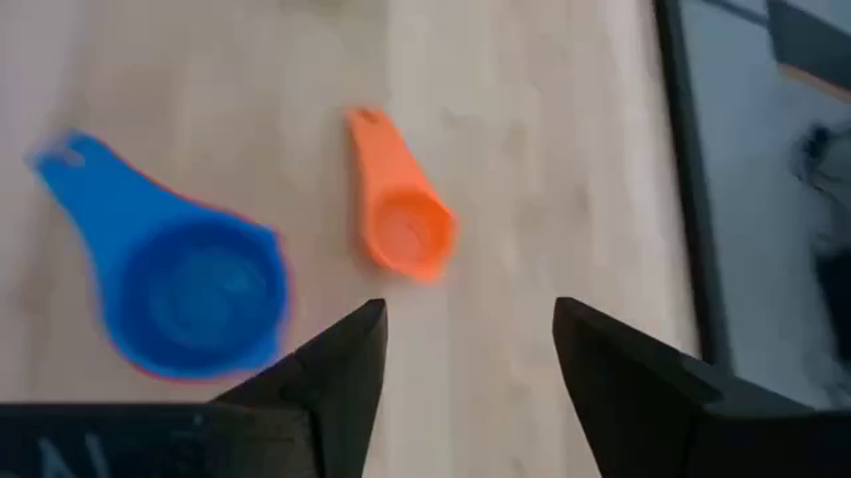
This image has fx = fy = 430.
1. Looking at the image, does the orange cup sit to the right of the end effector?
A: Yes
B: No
B
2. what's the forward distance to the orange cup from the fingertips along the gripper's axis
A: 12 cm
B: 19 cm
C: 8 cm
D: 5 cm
B
